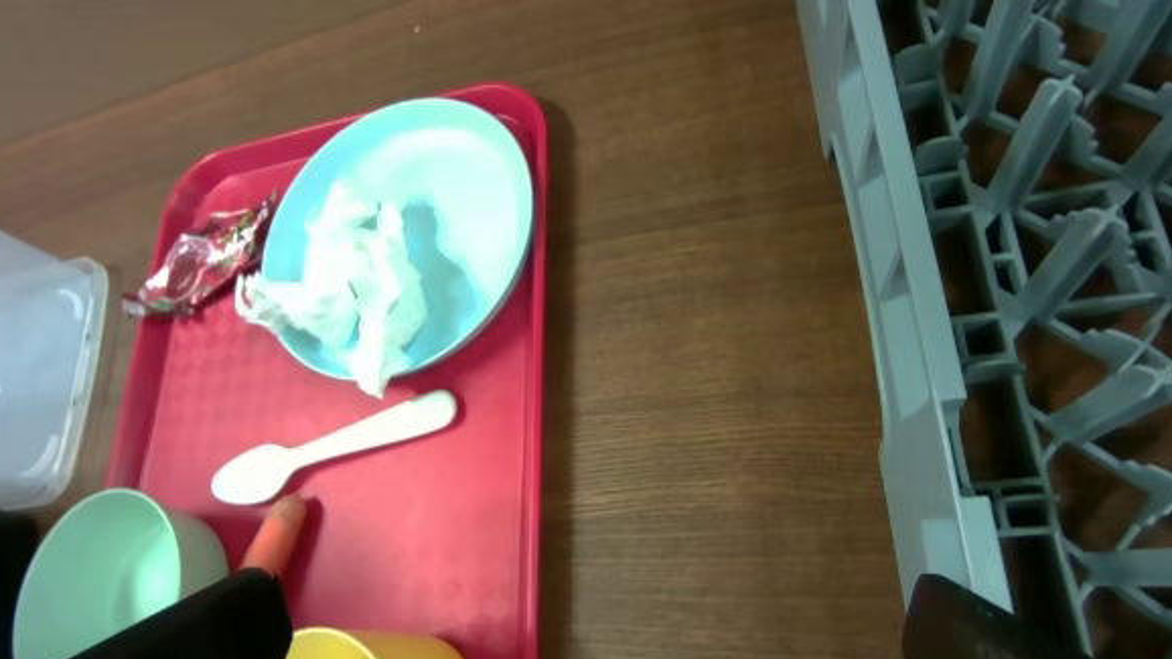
**Question:** Working up from the photo's lower edge, would the spoon at [252, 477] be met later than the candy wrapper at [215, 252]?
**Answer:** no

**Question:** With a dark bar growing down from the image's top, would the spoon at [252, 477] stay uncovered longer than the candy wrapper at [215, 252]?
**Answer:** yes

